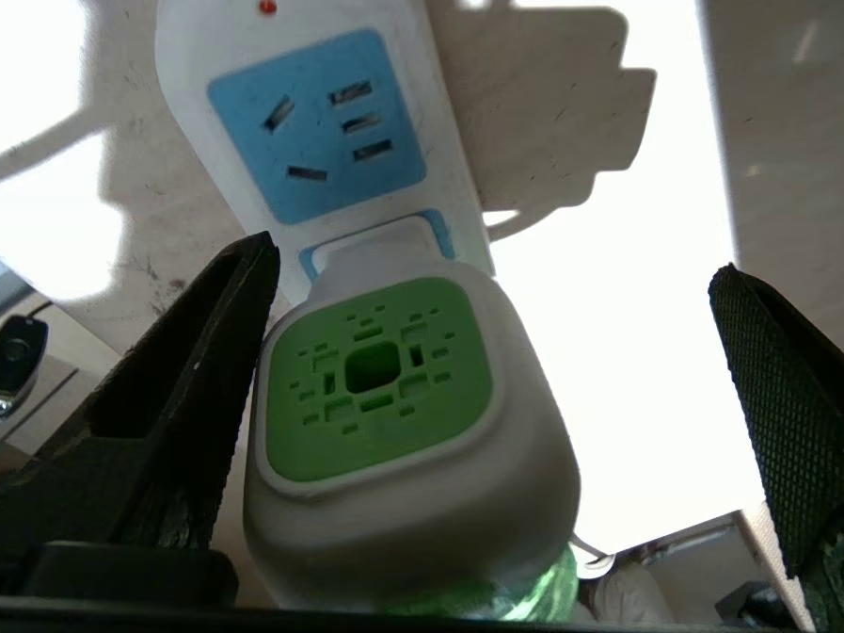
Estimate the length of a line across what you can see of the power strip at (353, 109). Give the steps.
Physical size ≈ 5.2 cm
Edges: (197, 153), (443, 85)
Apparent size = sqrt((443 - 197)^2 + (153 - 85)^2) = 255 px
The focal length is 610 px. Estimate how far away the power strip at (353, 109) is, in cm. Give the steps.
Depth = focal length * physical size / apparent size = 610 * 5.2 / 255 = 12.4 cm
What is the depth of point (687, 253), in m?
0.199
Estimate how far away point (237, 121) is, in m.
0.120
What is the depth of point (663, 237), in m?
0.193
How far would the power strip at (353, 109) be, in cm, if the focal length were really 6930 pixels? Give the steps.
Depth = focal length * physical size / apparent size = 6930 * 5.2 / 255 = 141.3 cm
